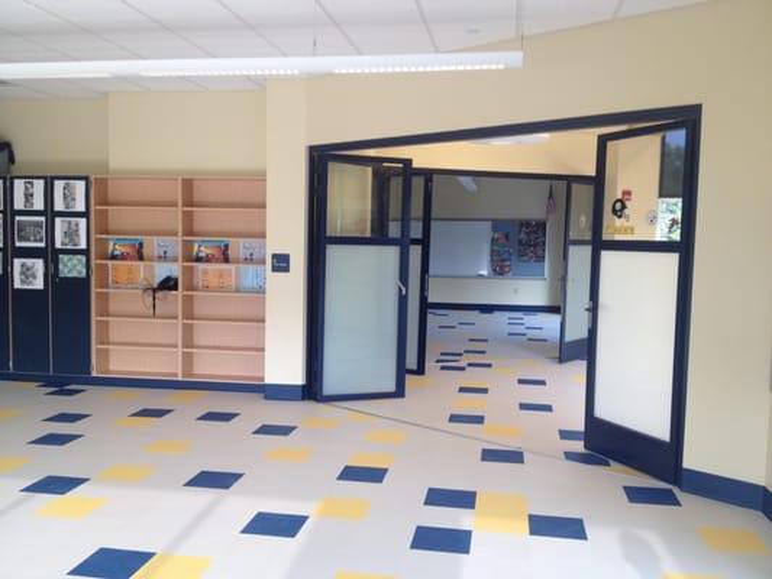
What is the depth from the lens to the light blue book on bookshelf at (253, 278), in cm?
696.5
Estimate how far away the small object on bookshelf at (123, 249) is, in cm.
710.2
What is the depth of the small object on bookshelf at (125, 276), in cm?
718.4
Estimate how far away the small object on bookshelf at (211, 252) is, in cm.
695.7
